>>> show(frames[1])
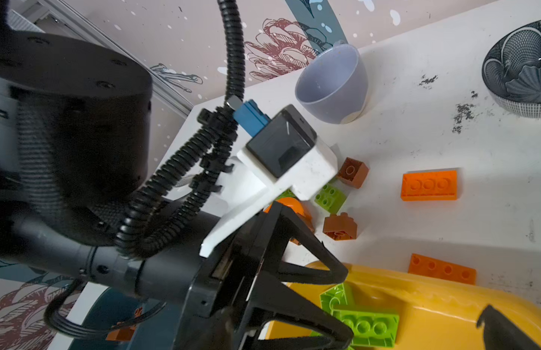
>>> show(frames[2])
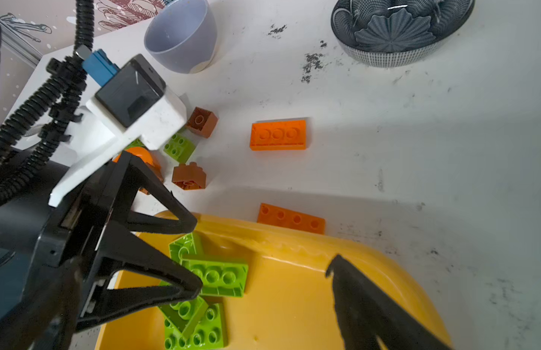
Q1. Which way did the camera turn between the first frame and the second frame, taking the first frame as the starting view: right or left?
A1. right

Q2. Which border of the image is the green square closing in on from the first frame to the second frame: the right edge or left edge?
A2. left edge

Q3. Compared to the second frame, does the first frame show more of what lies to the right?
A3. no

